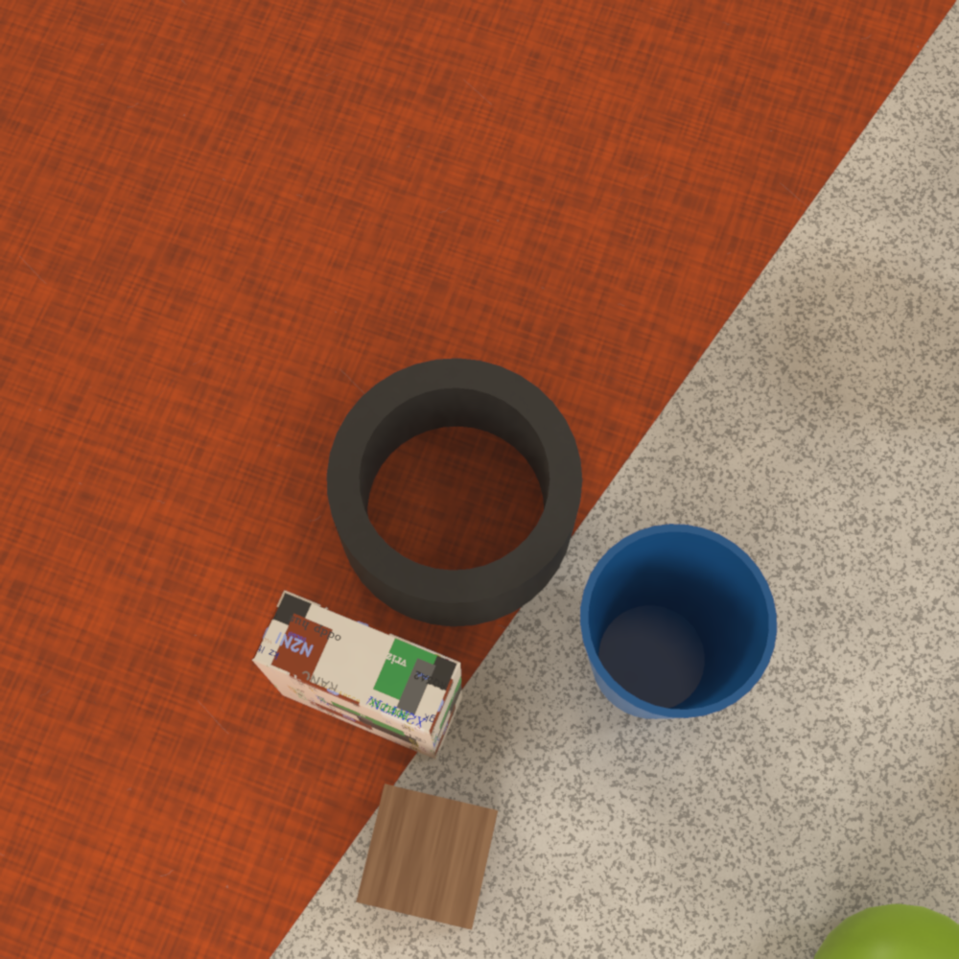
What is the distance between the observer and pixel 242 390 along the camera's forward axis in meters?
0.629

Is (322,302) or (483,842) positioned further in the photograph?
(322,302)

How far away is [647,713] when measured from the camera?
0.520 m

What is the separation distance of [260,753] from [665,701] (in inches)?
6.59

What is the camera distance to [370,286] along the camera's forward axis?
2.113 feet

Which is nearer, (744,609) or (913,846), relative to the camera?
(744,609)

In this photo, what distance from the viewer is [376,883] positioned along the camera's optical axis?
1.724 feet

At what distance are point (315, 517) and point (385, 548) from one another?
64 millimetres

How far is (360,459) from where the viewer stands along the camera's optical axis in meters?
0.569

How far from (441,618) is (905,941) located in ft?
0.699

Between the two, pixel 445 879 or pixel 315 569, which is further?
pixel 315 569

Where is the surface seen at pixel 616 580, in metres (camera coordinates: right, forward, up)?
(0.053, 0.549, -0.039)

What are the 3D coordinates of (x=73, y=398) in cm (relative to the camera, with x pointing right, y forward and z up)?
(-17.9, 62.8, 3.6)

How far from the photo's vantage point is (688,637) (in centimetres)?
59.3

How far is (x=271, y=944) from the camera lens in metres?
0.561

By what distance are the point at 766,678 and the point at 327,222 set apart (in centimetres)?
28.3

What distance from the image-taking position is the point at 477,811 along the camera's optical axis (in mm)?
533
